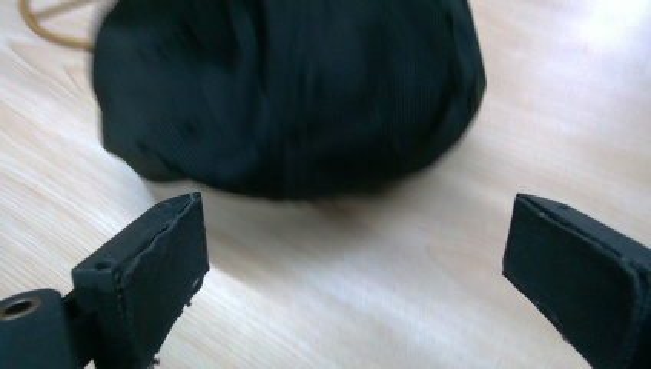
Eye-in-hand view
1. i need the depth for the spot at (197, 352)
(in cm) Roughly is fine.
Approximately 16 cm.
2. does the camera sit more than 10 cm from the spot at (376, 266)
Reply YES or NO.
YES.
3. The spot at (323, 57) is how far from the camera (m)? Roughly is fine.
Roughly 0.12 m from the viewpoint.
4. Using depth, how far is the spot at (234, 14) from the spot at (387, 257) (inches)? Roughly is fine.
Close to 5 in.
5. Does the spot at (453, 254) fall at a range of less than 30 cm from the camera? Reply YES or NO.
YES.
